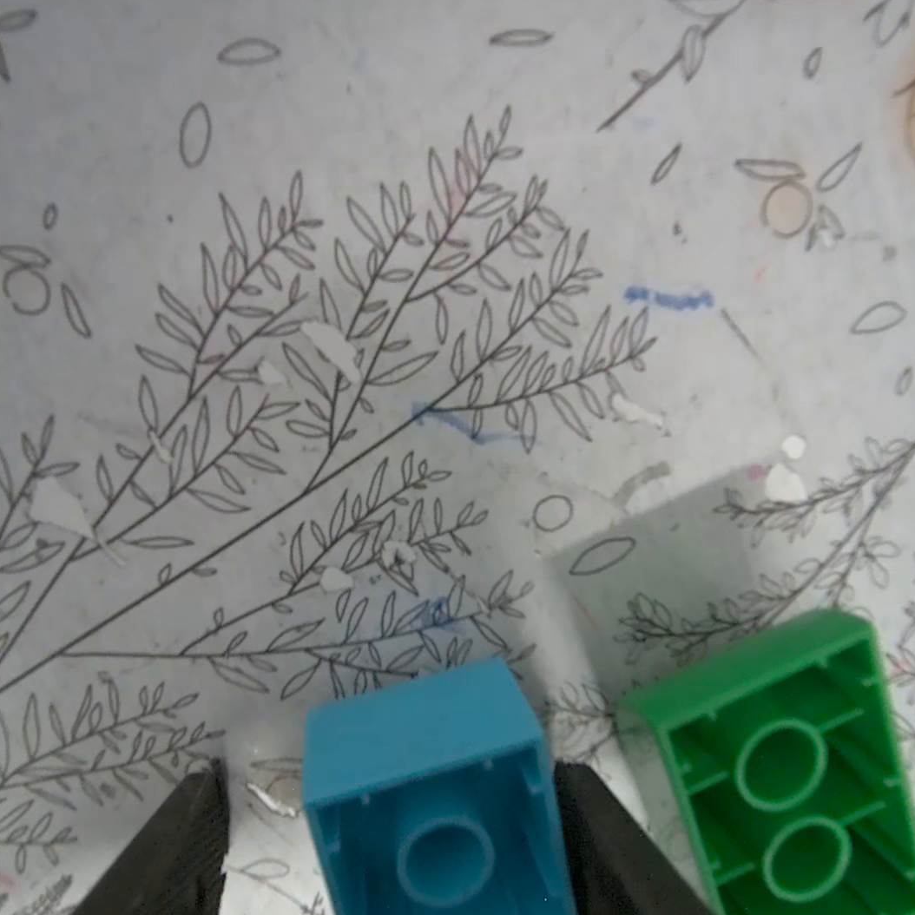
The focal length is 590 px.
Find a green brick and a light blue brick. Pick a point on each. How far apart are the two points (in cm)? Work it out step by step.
Green brick: pixel (788, 773), depth ≈ 8.6 cm
Light blue brick: pixel (431, 802), depth ≈ 7.9 cm
Gap in the image plane ≈ 5.3 cm
Depth gap = 8.6 − 7.9 = 0.7 cm
Total distance = √(gap in the image plane² + depth gap²) = √(5.3² + 0.7²) = 5.3 cm
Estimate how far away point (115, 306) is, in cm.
8.1
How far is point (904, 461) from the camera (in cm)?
9.6
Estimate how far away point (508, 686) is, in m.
0.087
